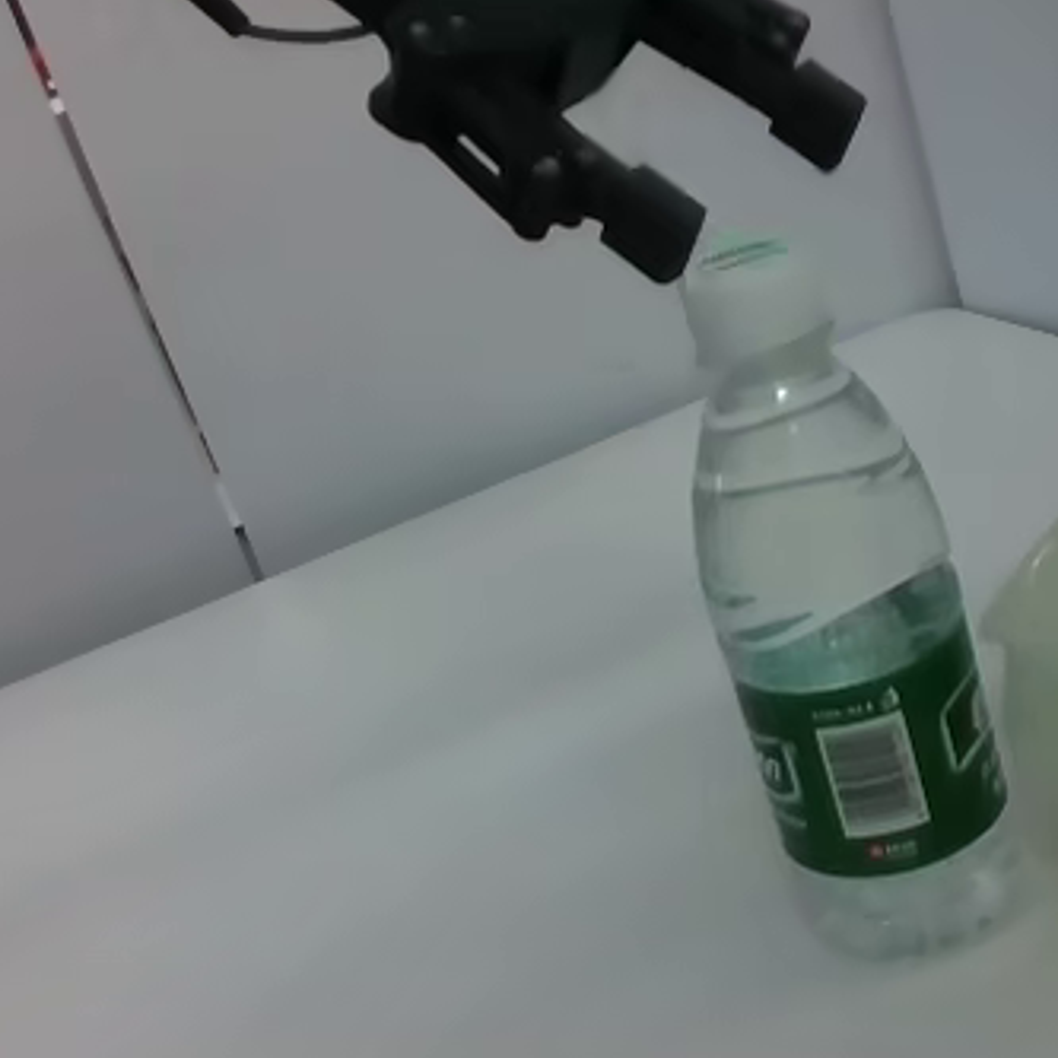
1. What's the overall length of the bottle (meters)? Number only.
0.180
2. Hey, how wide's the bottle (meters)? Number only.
0.059
